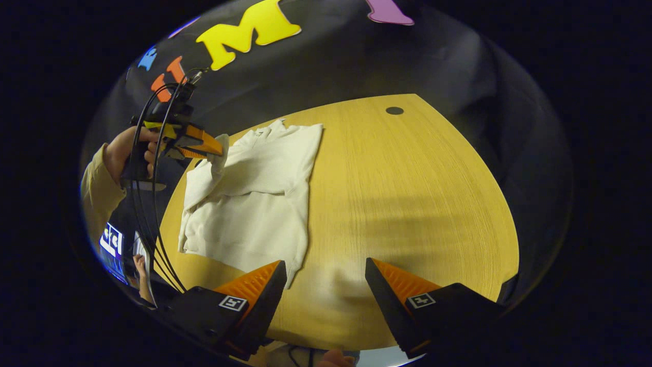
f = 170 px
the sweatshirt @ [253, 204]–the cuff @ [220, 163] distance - 14 centimeters
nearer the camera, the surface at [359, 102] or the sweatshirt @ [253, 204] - The sweatshirt @ [253, 204]
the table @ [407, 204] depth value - 25 centimeters
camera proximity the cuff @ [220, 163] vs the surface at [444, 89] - The cuff @ [220, 163]
